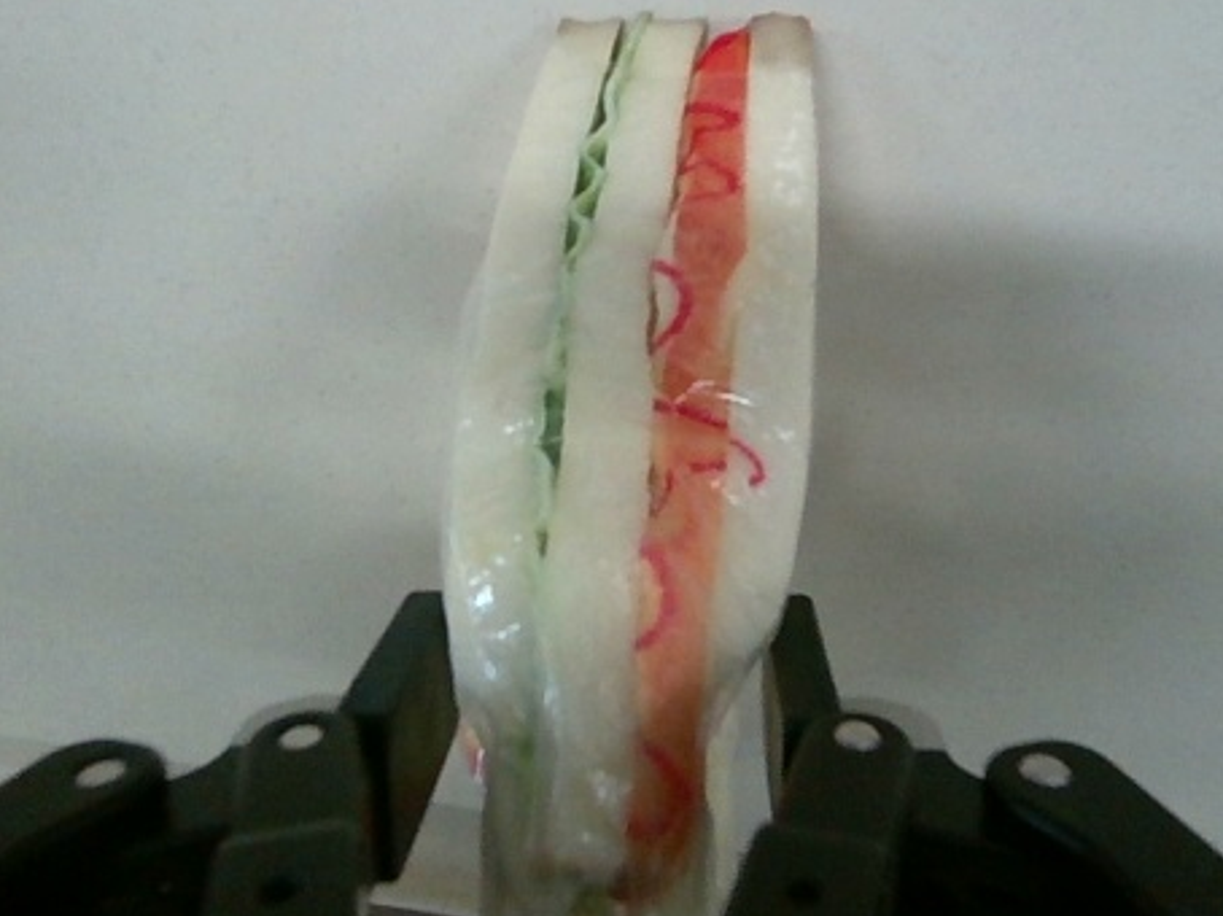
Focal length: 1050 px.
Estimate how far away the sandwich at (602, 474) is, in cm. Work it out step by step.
Real span ≈ 4.6 cm
Edge pixels: (451, 460), (803, 493)
Span in the image = √((803 - 451)² + (493 - 460)²) = 354 px
Depth = focal length × real span / span in the image = 1050 × 4.6 / 354 = 13.6 cm
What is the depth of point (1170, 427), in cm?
20.8
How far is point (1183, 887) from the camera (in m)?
0.090
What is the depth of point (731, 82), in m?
0.166
